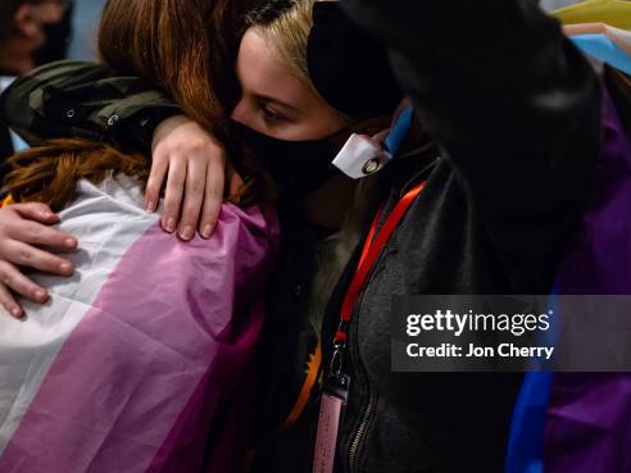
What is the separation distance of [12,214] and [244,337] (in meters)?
0.37

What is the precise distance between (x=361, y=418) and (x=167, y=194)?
1.28 ft

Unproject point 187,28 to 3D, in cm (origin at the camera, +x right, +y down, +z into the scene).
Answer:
(-19, -30, 114)

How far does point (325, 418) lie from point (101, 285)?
1.08ft

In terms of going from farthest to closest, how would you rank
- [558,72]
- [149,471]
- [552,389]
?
[149,471] > [552,389] > [558,72]

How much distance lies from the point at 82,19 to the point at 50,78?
1967mm

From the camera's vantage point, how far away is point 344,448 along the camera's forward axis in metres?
0.94

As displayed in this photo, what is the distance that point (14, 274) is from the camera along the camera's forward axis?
100 cm

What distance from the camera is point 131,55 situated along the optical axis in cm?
122

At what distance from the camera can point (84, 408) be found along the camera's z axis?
3.02ft

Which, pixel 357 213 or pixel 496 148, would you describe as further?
pixel 357 213

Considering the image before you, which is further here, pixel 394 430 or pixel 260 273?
pixel 260 273

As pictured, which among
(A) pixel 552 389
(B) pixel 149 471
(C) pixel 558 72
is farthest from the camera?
(B) pixel 149 471

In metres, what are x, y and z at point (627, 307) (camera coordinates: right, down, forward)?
(0.31, 0.07, 0.77)

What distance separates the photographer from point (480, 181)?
0.67 m

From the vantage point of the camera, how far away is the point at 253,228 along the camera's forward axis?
108 cm

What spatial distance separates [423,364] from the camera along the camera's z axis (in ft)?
2.89

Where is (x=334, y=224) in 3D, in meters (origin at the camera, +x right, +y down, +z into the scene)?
(0.03, -0.02, 1.18)

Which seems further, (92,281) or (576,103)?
(92,281)

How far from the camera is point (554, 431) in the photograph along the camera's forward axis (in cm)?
78

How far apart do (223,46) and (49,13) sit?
125cm

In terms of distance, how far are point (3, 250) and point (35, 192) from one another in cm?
12

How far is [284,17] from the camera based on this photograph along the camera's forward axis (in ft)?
3.57
